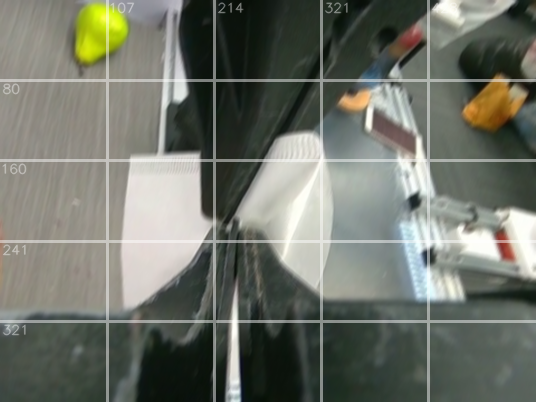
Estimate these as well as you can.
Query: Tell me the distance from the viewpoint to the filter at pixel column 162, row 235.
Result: From the lens, the filter at pixel column 162, row 235 is about 6.6 in away.
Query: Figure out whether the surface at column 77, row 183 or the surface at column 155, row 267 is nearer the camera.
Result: Of the surface at column 155, row 267 and the surface at column 77, row 183, the shallower in depth is the surface at column 155, row 267.
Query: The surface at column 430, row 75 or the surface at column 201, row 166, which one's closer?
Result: Of the surface at column 430, row 75 and the surface at column 201, row 166, the one nearer the lens is the surface at column 201, row 166.
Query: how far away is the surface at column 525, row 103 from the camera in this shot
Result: From the viewpoint of this photo, the surface at column 525, row 103 is 123.1 in away.
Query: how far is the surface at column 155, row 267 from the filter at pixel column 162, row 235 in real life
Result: A straight line from the filter at pixel column 162, row 235 to the surface at column 155, row 267 would be 0.5 in long.
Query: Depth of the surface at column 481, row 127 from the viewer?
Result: From the lens, the surface at column 481, row 127 is about 118.5 in away.
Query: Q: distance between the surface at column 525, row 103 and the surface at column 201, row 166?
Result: The 3D distance between the surface at column 525, row 103 and the surface at column 201, row 166 comes to 139.8 in.
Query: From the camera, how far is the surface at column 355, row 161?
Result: In camera coordinates, the surface at column 355, row 161 has a depth of 33.4 in.
